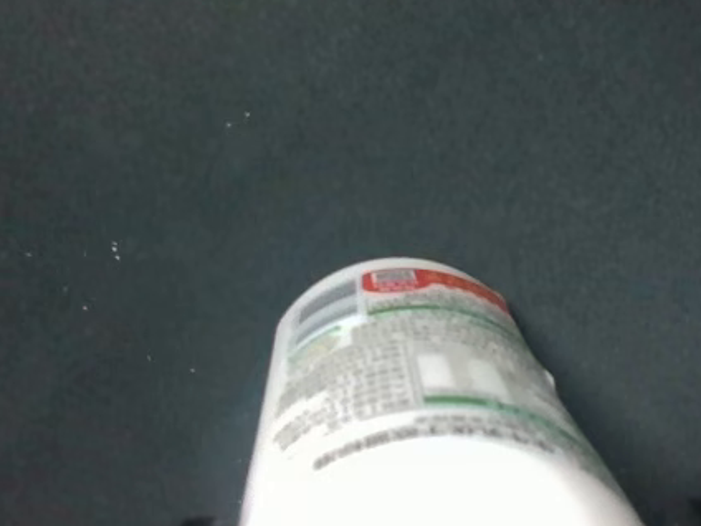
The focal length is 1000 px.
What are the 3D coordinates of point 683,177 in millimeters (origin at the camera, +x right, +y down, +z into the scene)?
(72, -18, 215)

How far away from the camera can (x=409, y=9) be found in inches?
8.14

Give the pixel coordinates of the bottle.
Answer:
(414, 445)

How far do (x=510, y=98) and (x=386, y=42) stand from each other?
0.093 ft

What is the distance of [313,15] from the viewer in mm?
207

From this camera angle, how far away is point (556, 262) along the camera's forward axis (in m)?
0.218

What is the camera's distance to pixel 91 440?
223mm

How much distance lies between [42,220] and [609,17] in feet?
0.407

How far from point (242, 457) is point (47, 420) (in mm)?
42

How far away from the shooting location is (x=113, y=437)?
8.78 inches

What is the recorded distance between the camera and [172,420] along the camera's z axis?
22.3cm

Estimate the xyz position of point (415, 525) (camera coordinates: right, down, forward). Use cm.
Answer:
(0.6, 2.5, 9.5)

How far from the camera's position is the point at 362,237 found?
0.707 ft

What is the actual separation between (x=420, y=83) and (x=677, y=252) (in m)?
0.067

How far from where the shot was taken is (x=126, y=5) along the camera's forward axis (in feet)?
0.675
